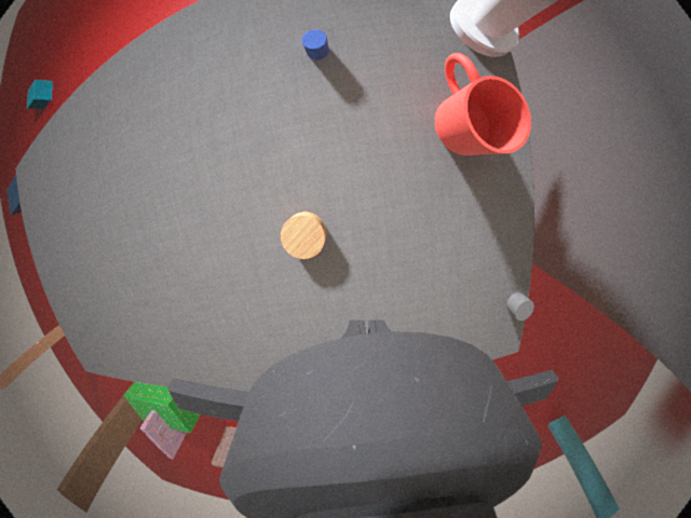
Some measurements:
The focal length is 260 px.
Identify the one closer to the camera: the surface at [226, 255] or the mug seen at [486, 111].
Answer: The mug seen at [486, 111].
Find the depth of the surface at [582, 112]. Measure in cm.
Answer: Roughly 31.5 centimeters.
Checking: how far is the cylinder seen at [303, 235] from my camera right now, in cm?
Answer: Approximately 27.8 centimeters.
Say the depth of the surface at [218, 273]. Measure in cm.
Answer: It's 31.9 centimeters away.
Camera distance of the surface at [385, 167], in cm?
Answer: Approximately 27.2 centimeters.
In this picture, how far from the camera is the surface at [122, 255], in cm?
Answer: Looks like 31.5 centimeters.
